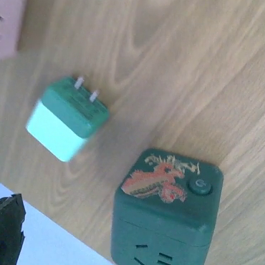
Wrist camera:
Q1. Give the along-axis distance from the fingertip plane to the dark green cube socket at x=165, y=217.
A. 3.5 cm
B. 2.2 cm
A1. A. 3.5 cm

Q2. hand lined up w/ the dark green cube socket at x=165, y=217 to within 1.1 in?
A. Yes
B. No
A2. B. No

